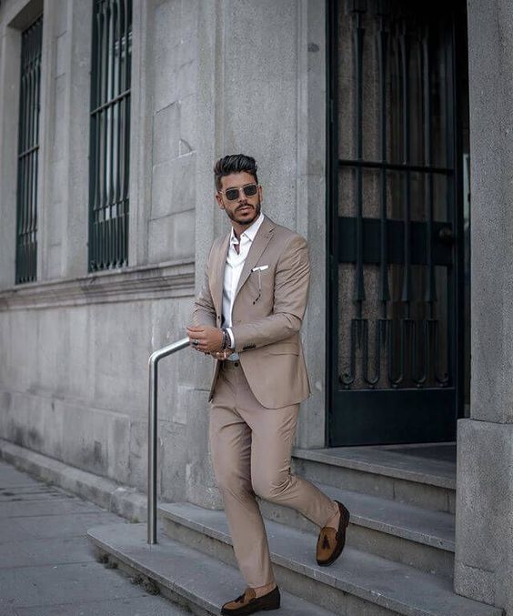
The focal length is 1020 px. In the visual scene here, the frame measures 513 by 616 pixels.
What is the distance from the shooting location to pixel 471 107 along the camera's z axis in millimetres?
4586

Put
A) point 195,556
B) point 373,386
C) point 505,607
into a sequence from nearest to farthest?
1. point 505,607
2. point 195,556
3. point 373,386

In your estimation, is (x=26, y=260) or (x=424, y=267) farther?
(x=26, y=260)

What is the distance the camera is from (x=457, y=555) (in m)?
4.57

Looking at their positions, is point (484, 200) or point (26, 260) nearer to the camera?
point (484, 200)

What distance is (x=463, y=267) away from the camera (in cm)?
760

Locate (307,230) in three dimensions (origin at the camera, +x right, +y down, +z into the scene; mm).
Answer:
(353, -532, 7031)

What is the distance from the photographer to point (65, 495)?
9.48m

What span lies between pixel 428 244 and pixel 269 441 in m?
3.21

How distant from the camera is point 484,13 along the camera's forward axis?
4527 mm

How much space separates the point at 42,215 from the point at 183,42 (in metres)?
3.89

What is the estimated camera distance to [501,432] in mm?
4340

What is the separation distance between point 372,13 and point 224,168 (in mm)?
3251

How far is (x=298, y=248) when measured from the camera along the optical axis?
489cm

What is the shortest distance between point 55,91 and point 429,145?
204 inches

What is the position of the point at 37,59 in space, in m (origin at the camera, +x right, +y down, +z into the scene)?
(-2.64, -3.00, 12.34)

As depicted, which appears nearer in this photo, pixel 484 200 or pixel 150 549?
pixel 484 200

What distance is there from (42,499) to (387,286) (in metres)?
3.91

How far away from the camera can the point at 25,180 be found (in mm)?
12688

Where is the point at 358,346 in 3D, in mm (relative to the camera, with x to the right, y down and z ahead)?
(736, 275, 7355)

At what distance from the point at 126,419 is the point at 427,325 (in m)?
2.74

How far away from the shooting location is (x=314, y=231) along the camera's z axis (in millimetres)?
7074

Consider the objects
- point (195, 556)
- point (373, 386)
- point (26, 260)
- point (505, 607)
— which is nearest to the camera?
point (505, 607)
